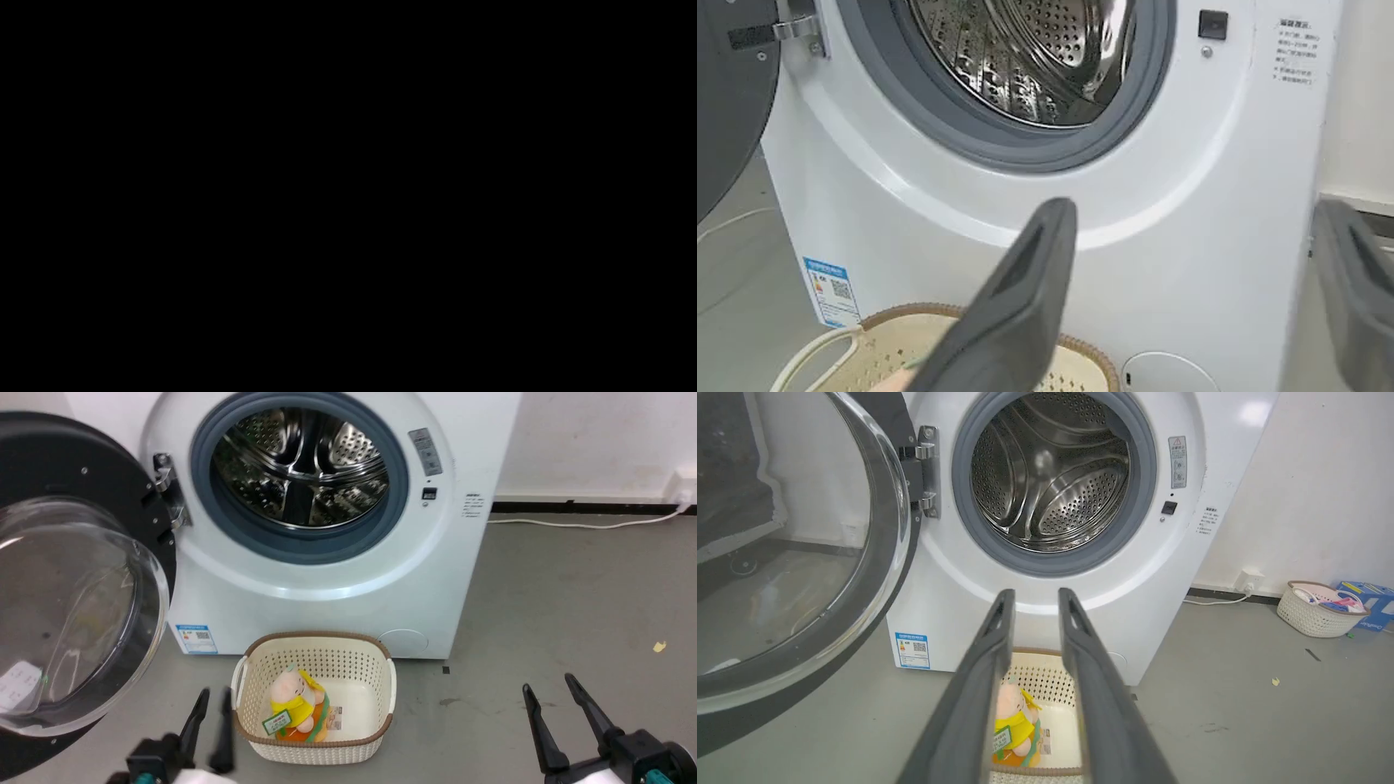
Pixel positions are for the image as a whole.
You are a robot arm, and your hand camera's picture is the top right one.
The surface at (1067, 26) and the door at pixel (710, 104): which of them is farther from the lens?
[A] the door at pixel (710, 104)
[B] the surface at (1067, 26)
[B] the surface at (1067, 26)
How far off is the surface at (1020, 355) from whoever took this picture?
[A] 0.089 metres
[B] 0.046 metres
[A] 0.089 metres
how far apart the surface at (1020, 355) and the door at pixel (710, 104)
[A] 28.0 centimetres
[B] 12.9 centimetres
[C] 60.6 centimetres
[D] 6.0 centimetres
[C] 60.6 centimetres
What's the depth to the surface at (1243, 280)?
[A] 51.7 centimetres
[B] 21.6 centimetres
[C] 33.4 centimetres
[A] 51.7 centimetres
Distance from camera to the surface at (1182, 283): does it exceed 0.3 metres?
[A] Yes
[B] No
[A] Yes
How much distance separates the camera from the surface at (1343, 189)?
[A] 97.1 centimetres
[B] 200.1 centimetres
[A] 97.1 centimetres
